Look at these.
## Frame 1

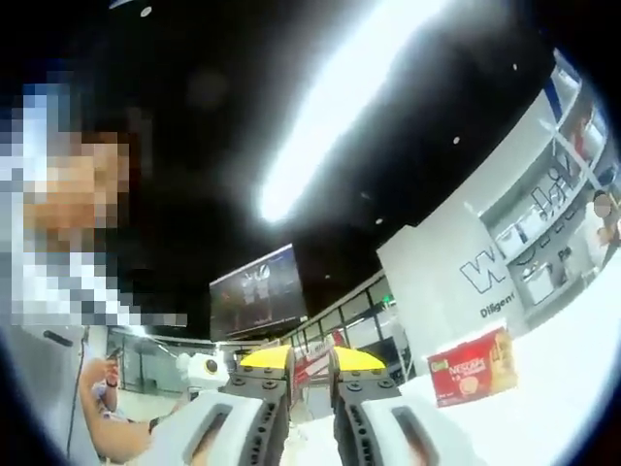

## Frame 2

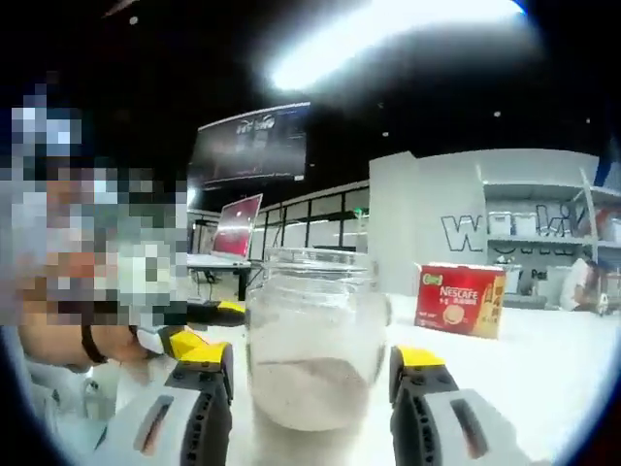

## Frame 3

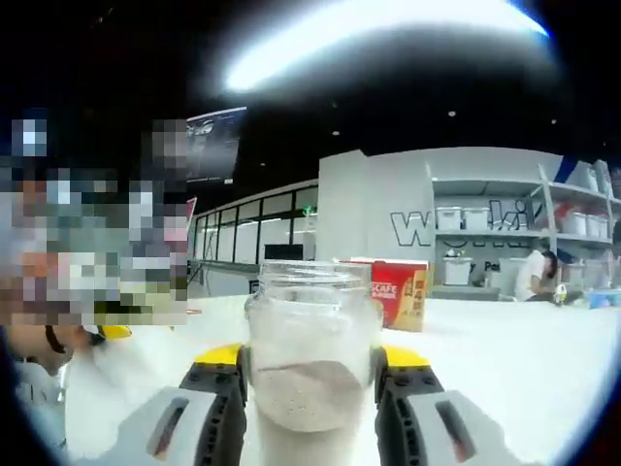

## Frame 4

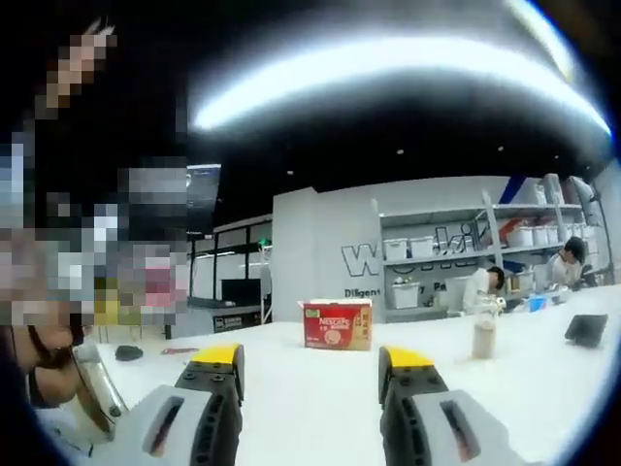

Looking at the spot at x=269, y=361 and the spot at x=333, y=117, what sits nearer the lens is the spot at x=269, y=361.
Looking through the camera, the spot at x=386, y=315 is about 6.7 ft away.
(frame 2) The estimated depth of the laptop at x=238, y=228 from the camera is 2.4 ft.
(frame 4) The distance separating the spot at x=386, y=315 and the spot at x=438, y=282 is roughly 3.3 ft.
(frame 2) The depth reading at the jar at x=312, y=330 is 0.3 ft.
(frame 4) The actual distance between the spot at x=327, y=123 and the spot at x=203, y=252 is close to 14.3 ft.
